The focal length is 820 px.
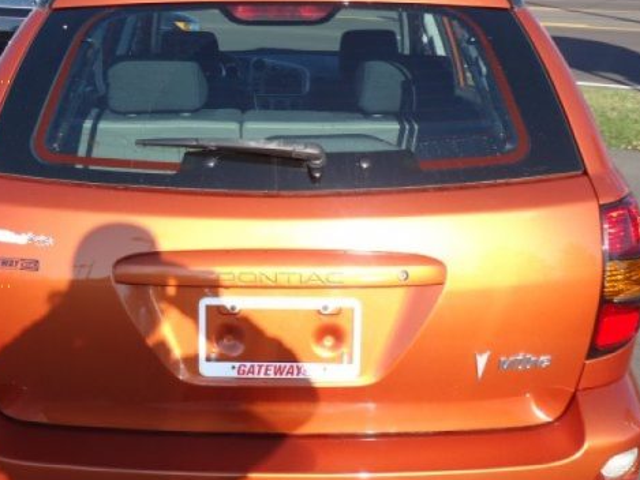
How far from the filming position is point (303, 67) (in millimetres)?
2735

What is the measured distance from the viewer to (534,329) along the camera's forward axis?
1937mm

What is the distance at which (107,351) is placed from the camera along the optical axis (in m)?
1.89

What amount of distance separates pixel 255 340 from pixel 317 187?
0.38 m

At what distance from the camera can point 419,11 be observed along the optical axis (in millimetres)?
2255

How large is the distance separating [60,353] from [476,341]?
0.97 metres

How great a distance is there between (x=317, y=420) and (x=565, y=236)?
2.34 ft

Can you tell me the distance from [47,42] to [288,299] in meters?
0.98

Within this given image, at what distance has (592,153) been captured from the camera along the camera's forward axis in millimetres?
2062

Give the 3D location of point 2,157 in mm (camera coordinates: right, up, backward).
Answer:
(-783, 203, -1974)

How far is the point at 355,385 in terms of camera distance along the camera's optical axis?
6.35 feet

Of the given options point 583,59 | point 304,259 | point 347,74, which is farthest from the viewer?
point 583,59

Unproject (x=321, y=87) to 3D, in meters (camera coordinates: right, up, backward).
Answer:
(0.00, 0.44, -2.38)

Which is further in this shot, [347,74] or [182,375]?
[347,74]

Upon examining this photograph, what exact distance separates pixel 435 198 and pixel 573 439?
661mm

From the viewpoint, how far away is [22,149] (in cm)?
199

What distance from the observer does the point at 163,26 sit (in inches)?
107

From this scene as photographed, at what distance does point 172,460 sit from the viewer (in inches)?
74.8

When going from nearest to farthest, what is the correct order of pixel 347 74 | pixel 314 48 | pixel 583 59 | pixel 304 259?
pixel 304 259 → pixel 347 74 → pixel 314 48 → pixel 583 59

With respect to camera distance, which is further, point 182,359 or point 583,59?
point 583,59

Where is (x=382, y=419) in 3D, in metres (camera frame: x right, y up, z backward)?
(0.15, -0.42, -1.97)

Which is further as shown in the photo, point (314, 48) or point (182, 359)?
point (314, 48)

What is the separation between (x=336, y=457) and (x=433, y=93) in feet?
3.43
